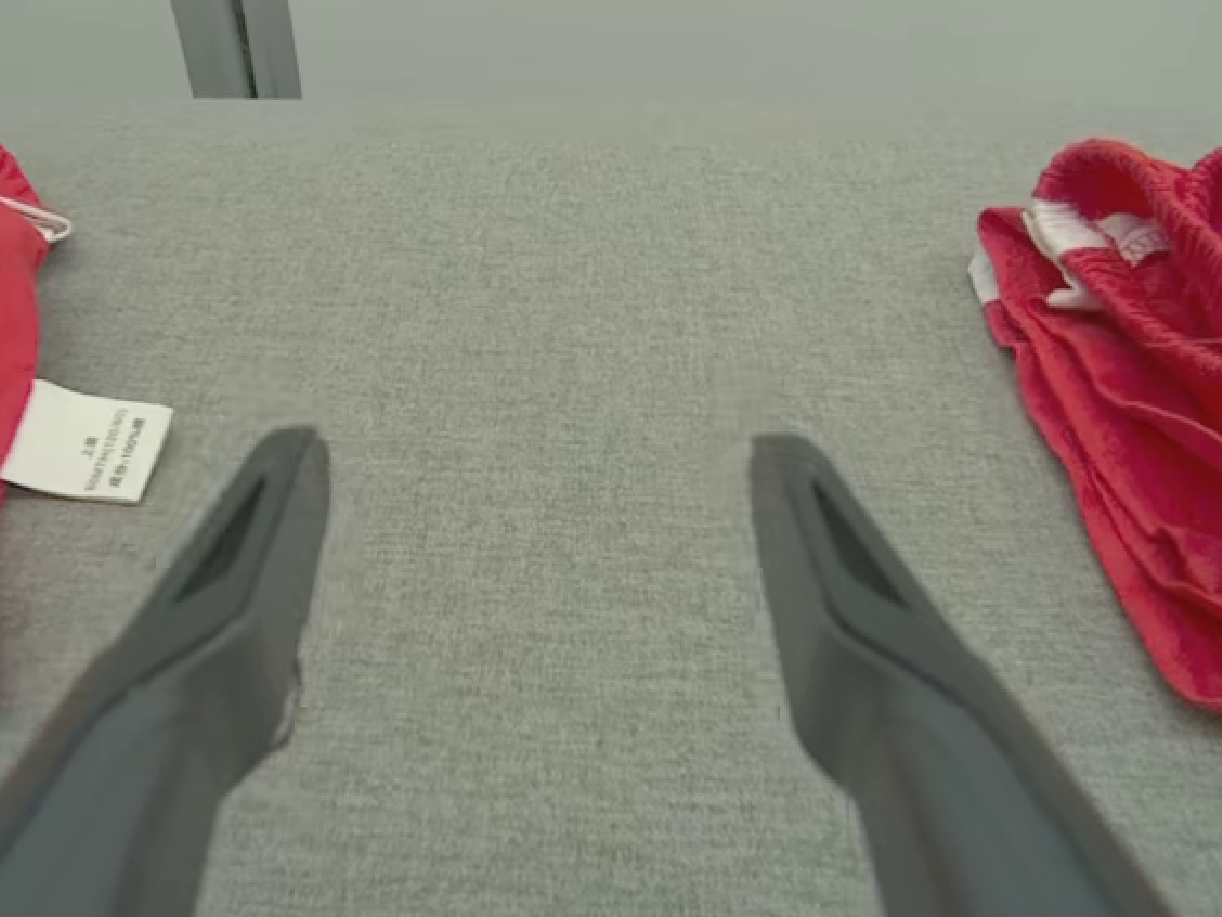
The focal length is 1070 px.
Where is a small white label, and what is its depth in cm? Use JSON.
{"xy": [83, 438], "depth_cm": 24.0}
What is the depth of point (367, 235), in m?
0.32
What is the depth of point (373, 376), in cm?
26.5
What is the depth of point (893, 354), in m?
0.27
